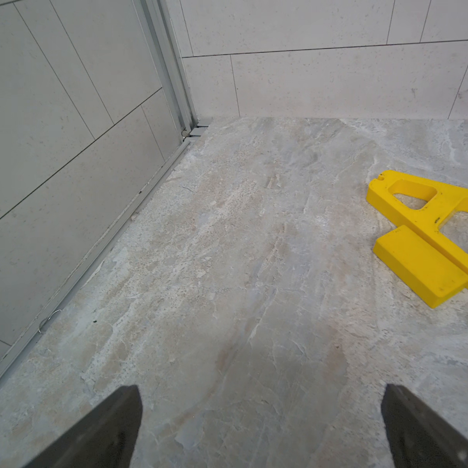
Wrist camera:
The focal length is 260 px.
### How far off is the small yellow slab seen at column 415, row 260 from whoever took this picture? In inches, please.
The small yellow slab seen at column 415, row 260 sits about 7.5 in away.

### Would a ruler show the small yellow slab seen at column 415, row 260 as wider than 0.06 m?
no

